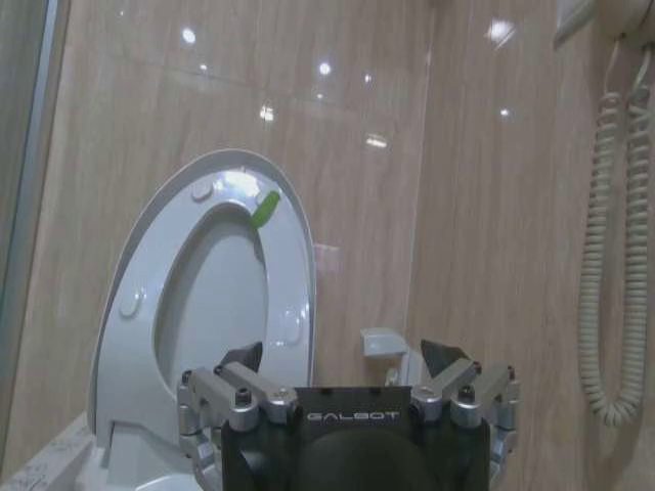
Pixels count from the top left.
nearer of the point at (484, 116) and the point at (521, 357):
The point at (521, 357)
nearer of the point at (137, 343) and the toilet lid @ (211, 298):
The point at (137, 343)
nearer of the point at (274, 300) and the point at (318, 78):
The point at (274, 300)
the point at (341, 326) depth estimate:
35.6 inches
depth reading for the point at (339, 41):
39.8 inches
